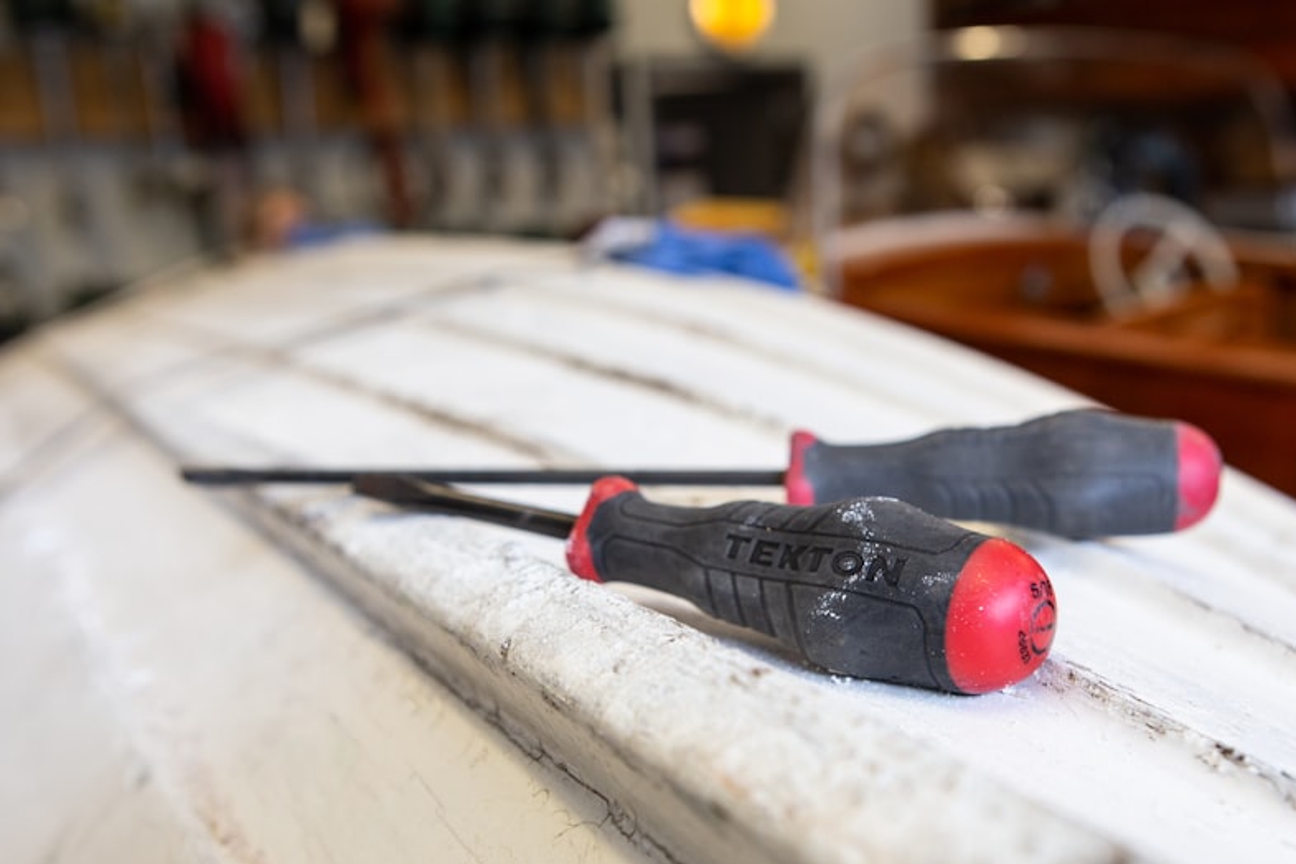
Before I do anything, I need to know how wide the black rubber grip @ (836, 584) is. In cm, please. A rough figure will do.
Roughly 3 cm.

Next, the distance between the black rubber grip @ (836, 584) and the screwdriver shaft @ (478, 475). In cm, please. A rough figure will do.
15 cm or so.

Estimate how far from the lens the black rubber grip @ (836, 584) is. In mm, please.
Roughly 249 mm from the viewpoint.

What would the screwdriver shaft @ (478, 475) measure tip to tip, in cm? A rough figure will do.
About 17 cm.

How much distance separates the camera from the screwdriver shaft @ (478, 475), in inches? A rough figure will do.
The depth is 15 in.

